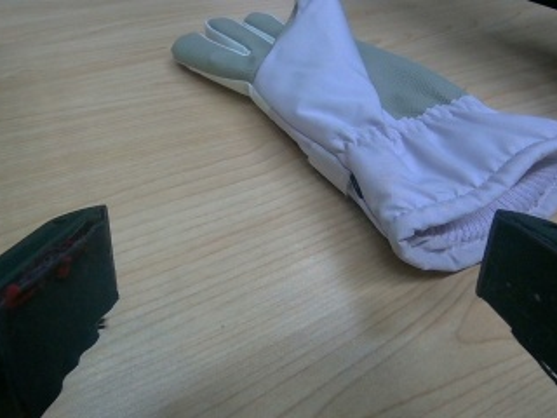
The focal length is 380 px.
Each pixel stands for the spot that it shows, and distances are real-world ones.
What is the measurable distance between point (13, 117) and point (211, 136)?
121 mm

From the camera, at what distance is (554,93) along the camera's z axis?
26.6 cm

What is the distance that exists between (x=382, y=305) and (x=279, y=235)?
1.97 inches

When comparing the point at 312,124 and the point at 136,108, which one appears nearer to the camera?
the point at 312,124

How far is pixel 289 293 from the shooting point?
0.143m

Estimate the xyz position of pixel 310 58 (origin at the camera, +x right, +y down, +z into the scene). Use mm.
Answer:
(16, -77, 194)

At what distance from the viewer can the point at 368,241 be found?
0.537 feet

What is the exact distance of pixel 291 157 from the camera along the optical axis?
7.99 inches

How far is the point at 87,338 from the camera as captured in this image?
0.243 ft

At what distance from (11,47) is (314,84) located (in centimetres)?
26.1

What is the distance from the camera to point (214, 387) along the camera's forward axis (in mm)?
117

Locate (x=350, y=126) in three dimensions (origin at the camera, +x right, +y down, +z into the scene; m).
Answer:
(0.032, -0.037, 0.169)

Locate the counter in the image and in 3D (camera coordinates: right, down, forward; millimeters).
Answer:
(223, 288), at (-21, 30, 143)

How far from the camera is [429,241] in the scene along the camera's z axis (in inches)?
5.70

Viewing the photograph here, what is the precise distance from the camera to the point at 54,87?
0.245 meters

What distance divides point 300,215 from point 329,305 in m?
0.047

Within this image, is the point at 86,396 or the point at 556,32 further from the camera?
the point at 556,32

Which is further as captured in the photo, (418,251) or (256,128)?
(256,128)
